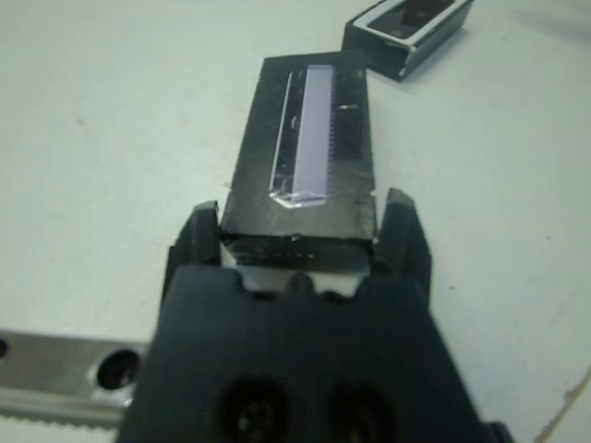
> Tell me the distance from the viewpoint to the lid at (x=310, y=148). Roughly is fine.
107 mm
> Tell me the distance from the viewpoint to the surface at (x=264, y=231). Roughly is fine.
90 mm
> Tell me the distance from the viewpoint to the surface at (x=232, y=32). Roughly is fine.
213 mm
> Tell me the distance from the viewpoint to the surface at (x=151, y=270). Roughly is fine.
116 mm
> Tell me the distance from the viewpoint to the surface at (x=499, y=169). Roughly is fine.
141 mm
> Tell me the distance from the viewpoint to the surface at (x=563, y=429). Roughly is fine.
85 mm
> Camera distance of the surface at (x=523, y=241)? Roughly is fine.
120 mm
